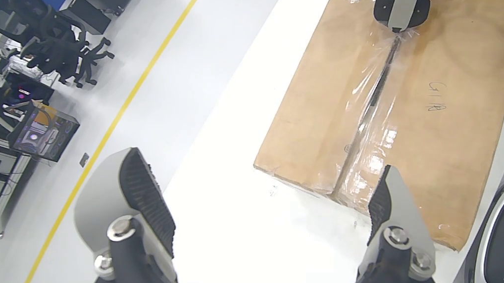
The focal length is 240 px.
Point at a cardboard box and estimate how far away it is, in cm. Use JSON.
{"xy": [435, 120], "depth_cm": 23.8}
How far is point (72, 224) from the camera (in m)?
1.926
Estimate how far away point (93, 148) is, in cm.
215.5
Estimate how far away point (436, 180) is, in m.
0.221
